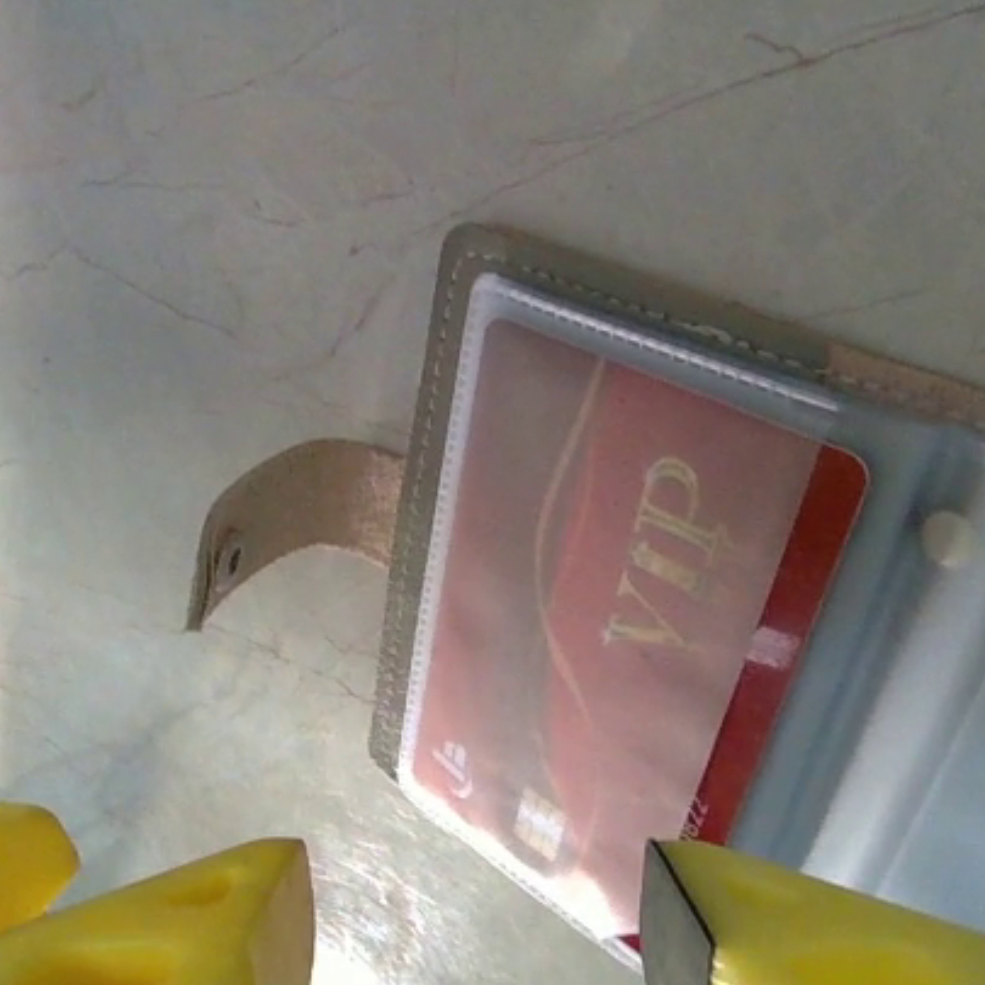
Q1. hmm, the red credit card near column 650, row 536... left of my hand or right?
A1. right

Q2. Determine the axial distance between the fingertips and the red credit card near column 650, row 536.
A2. approximately 43 mm

